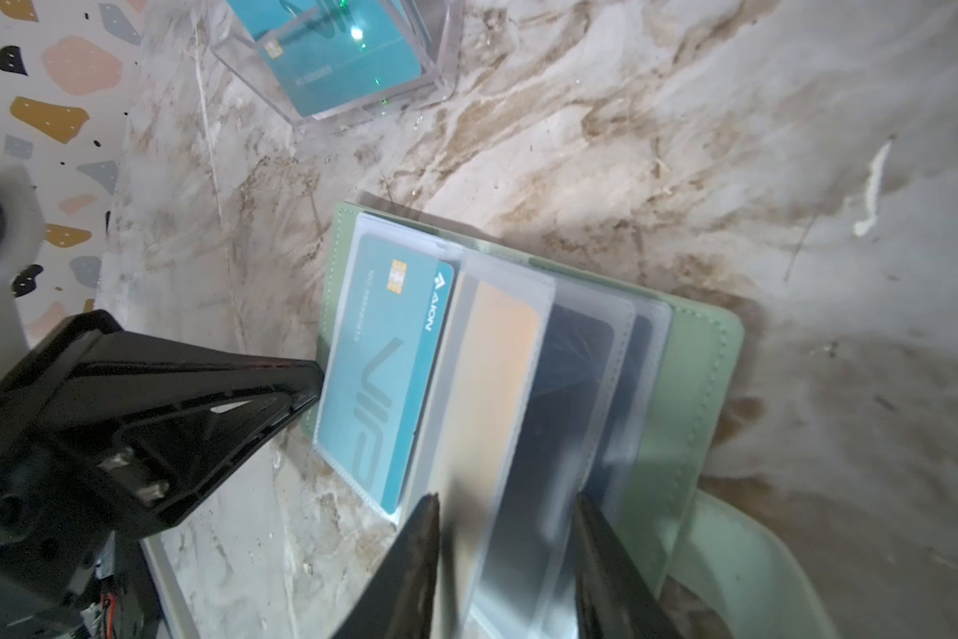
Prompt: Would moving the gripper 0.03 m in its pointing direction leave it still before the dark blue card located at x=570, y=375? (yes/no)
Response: No

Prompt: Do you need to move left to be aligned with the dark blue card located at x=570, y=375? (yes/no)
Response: No

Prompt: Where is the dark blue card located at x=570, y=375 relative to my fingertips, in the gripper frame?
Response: Right: 0.018 m, up: 0.027 m and forward: 0.018 m

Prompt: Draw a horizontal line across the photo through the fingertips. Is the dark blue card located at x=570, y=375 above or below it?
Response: Above

